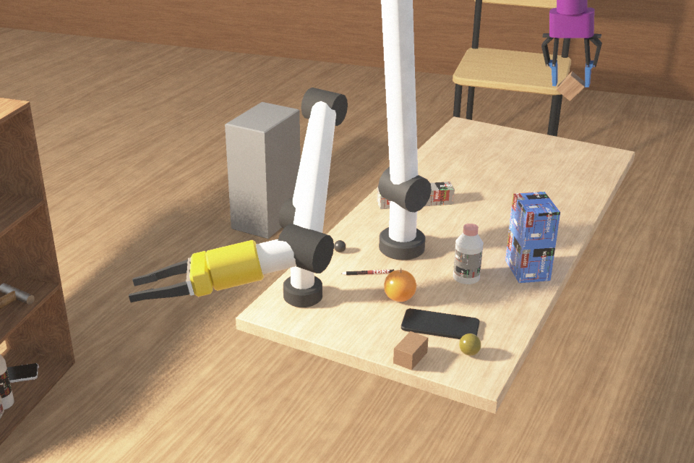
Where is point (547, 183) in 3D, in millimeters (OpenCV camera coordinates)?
(505, -121, 2234)

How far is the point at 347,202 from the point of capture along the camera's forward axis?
3.56m

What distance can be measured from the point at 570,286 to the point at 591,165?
808 mm

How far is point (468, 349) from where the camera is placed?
1.59m

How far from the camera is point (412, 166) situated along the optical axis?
181.5cm

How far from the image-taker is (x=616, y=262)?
317.9 centimetres

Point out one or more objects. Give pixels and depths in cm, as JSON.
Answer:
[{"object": "block", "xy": [570, 86], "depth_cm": 210.4}, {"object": "bottle", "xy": [468, 255], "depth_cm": 179.0}]

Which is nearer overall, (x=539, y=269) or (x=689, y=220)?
(x=539, y=269)

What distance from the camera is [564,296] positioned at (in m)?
2.98

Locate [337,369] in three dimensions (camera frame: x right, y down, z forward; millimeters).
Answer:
(-27, 408, 2634)

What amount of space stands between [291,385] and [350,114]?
81.90 inches

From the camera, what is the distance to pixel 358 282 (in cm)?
182.5

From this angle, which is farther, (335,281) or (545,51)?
(545,51)

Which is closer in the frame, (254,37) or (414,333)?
(414,333)

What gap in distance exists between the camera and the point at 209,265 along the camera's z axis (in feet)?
4.23

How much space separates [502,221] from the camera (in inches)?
81.11

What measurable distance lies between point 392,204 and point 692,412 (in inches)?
47.32

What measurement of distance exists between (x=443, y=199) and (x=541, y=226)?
1.274ft
